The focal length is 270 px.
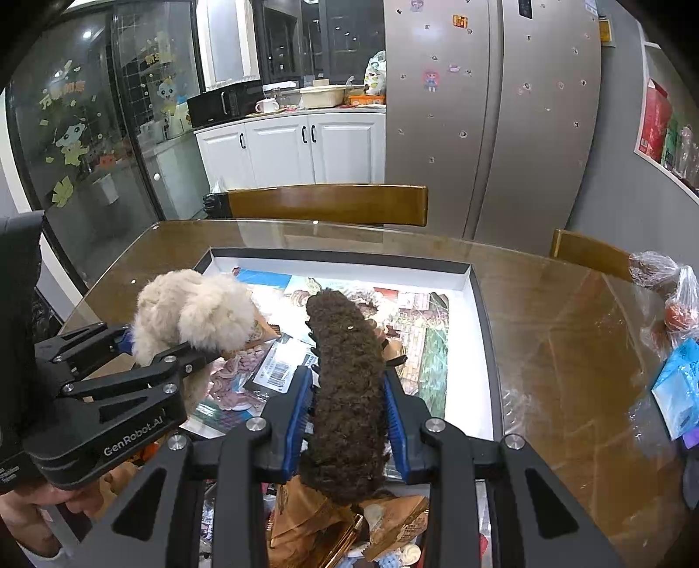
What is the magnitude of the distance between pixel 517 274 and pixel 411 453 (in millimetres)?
333

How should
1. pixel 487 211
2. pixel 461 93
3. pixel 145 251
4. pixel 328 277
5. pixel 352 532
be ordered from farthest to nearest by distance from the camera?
1. pixel 487 211
2. pixel 461 93
3. pixel 145 251
4. pixel 328 277
5. pixel 352 532

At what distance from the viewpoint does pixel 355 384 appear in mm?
95

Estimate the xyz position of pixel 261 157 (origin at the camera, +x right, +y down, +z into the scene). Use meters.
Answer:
(-0.531, -0.925, 1.488)

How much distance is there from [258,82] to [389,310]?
194.3cm

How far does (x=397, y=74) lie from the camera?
70.7cm

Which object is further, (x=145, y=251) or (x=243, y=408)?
(x=145, y=251)

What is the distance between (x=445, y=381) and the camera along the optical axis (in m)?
0.207

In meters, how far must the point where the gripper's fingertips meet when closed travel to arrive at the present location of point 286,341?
0.105

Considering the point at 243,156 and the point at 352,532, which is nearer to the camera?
the point at 352,532

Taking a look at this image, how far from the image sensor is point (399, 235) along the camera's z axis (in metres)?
0.367

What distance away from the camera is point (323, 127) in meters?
1.286

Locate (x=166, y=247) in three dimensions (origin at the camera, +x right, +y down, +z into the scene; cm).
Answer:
(-32.4, -10.0, 40.5)

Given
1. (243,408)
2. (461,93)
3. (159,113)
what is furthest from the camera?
(159,113)

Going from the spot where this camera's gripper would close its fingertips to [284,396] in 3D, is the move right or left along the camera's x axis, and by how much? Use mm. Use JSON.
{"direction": "left", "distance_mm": 23}

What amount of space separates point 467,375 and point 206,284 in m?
0.209

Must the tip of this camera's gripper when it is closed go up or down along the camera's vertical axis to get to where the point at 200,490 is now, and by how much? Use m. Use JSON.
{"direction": "down", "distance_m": 0.020}

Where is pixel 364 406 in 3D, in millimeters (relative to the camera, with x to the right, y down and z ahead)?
(7, 37, 90)

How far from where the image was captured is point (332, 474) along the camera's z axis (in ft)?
0.264

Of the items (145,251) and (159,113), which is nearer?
(145,251)

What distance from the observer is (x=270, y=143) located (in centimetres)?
141.1

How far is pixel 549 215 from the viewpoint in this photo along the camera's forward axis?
0.910m

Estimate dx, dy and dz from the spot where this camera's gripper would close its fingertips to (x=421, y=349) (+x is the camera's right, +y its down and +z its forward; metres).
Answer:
(0.068, 0.006, 0.102)

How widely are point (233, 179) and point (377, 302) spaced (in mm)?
1841

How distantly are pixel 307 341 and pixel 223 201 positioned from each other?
0.418 metres

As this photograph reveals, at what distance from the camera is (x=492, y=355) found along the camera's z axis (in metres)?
0.190

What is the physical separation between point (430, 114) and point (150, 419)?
1.117 metres
